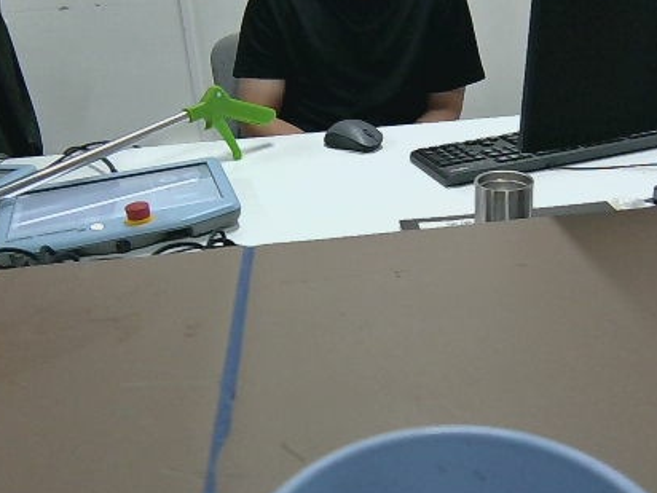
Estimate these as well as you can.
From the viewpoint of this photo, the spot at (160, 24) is 2432 mm away.
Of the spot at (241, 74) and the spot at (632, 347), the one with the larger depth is the spot at (241, 74).
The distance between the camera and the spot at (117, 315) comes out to 570 mm.
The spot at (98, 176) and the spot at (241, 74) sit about 554 mm from each other.
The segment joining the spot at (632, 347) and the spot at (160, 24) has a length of 2239 mm.
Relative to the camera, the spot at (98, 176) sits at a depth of 1085 mm.
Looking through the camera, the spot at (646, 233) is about 615 mm away.
